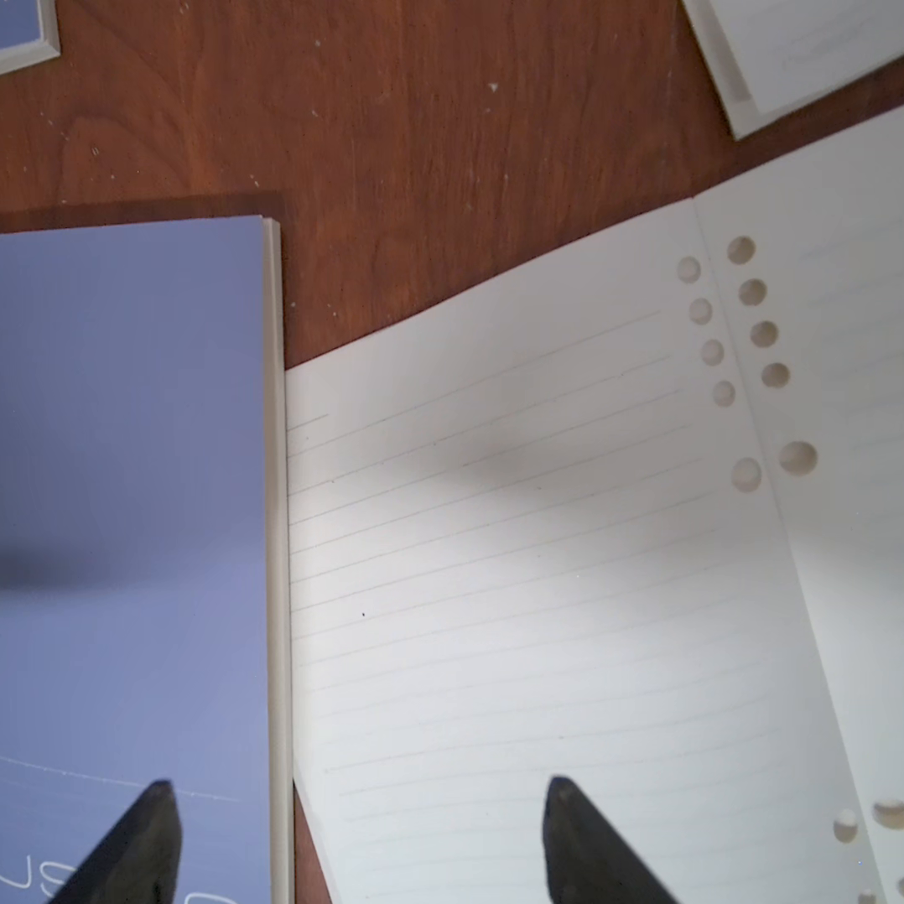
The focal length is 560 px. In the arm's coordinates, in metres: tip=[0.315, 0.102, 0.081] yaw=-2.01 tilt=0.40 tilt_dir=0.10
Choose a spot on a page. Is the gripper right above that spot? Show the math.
Page: at (546, 595)
Going straight down, the gripper lands at: (427, 654)
Offset right in the picture ≈ 0.032 m
Offset up in the picture ≈ 0.018 m
Picture right, in the arm's axes = (cos(yaw), sin(yaw)) = (cos(-2.01), sin(-2.01)) = (-0.425, -0.905)
Picture up, in the arm's axes = (-sin(yaw), cos(yaw)) = (0.905, -0.425)
Move = offset right × picture right + offset up × picture up = 0.032 × (-0.425, -0.905) + 0.018 × (0.905, -0.425) = (0.003, -0.037) m
New position = tip + move = (0.315, 0.102) + (0.003, -0.037) = (0.318, 0.065) m
Length of the move = √(0.003² + (-0.037)²) = 0.037 m
Lined up (within 0.02 m)? 0.037 ≥ 0.02, so no
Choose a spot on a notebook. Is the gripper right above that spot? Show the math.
Notebook: at (76, 358)
Going straight down, the gripper lands at: (427, 654)
Offset right in the picture ≈ -0.111 m
Offset up in the picture ≈ 0.081 m
Picture right, in the arm's axes = (cos(yaw), sin(yaw)) = (cos(-2.01), sin(-2.01)) = (-0.425, -0.905)
Picture up, in the arm's axes = (-sin(yaw), cos(yaw)) = (0.905, -0.425)
Move = offset right × picture right + offset up × picture up = -0.111 × (-0.425, -0.905) + 0.081 × (0.905, -0.425) = (0.120, 0.066) m
New position = tip + move = (0.315, 0.102) + (0.120, 0.066) = (0.435, 0.168) m
Length of the move = √(0.120² + 0.066²) = 0.137 m
Lined up (within 0.02 m)? 0.137 ≥ 0.02, so no
